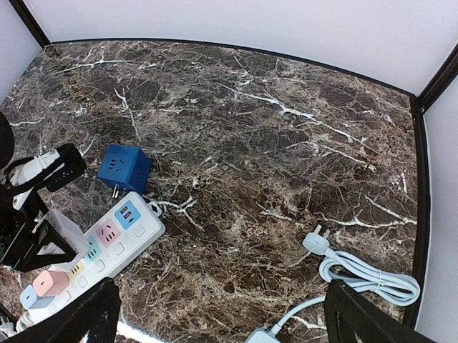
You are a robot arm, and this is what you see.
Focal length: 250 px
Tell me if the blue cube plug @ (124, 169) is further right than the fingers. No.
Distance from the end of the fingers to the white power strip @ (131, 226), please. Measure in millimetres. 276 millimetres.
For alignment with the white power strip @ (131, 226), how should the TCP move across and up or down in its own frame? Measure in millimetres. 133 millimetres to the left, 128 millimetres down.
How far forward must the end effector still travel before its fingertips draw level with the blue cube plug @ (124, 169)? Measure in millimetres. 244 millimetres.
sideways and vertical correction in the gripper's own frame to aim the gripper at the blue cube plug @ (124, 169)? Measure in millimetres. 143 millimetres to the left, 55 millimetres down.
